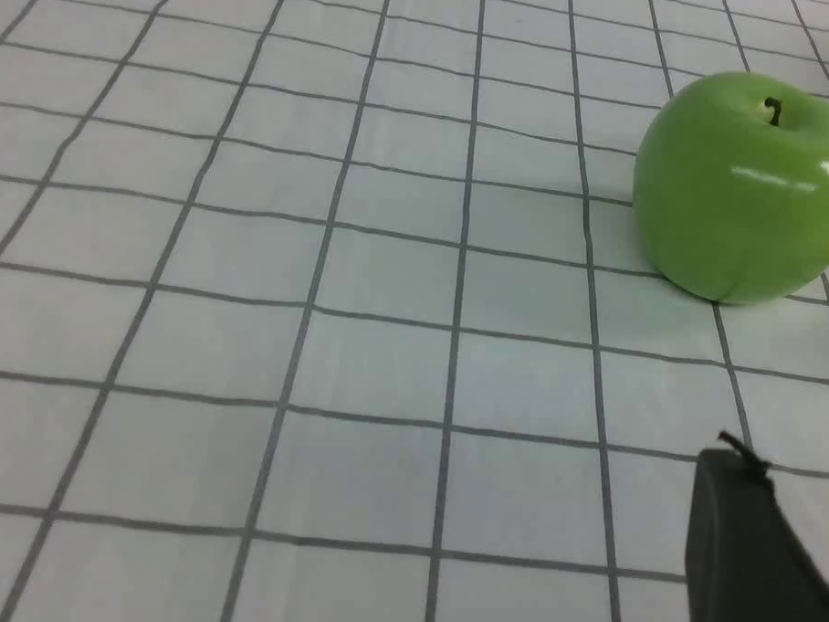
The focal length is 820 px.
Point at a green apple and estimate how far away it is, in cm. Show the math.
Pixel: (750, 166)
Edge pixels: (702, 296), (790, 86)
Apparent span = √((790 - 702)² + (296 - 86)²) = 228 px
True span ≈ 7.7 cm
Distance = focal length · true span / apparent span = 820 · 7.7 / 228 = 27.7 cm
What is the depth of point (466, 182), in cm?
31.8
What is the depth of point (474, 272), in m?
0.284
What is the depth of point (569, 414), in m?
0.249
